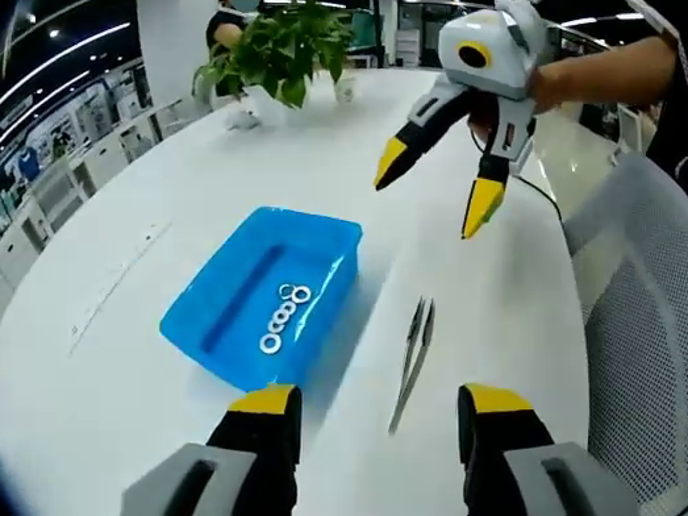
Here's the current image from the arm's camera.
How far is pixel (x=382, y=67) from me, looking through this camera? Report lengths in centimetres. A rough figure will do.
152 cm.

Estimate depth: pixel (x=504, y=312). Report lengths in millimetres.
223 mm.

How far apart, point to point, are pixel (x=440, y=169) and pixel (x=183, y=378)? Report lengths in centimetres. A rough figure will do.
45 cm.

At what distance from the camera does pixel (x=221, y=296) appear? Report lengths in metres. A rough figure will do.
0.25 m.

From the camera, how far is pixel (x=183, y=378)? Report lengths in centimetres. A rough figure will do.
21 cm.

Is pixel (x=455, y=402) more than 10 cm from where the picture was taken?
Yes.

